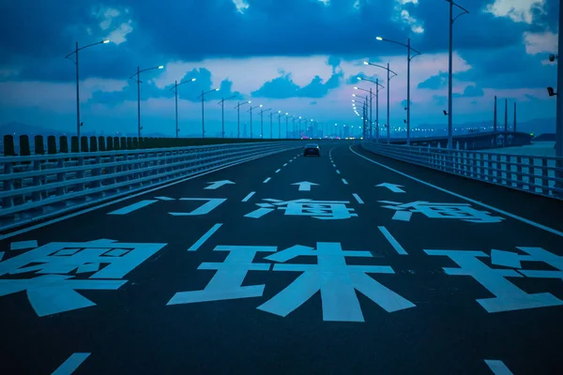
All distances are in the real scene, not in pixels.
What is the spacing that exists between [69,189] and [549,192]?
43.3 feet

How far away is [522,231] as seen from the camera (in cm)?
1071

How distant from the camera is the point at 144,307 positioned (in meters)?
5.84

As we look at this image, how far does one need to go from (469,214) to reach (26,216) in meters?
9.04

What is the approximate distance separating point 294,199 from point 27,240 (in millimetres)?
7731

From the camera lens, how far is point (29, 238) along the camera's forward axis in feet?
31.9

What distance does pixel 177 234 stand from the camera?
10172 mm

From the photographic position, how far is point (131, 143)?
5594 cm

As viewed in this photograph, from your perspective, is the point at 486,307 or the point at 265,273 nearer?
the point at 486,307

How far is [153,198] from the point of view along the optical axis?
644 inches

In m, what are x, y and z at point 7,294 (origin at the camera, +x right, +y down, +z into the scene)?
(-2.83, 1.11, 6.29)

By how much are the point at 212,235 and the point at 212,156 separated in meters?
23.3

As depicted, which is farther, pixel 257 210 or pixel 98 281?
pixel 257 210

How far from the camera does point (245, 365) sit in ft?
14.2

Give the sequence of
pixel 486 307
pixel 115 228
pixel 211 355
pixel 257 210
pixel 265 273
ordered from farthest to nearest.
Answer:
pixel 257 210 > pixel 115 228 > pixel 265 273 > pixel 486 307 > pixel 211 355

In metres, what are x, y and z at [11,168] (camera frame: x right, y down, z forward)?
(-4.92, -0.35, 11.11)

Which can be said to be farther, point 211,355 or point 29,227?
point 29,227

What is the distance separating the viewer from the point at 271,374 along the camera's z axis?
415 cm

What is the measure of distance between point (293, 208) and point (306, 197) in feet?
8.87

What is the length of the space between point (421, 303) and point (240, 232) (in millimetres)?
4869

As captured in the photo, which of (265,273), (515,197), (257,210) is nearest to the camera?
(265,273)

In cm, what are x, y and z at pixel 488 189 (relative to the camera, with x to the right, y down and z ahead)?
(666, 8, 1962)

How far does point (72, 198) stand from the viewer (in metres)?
13.9
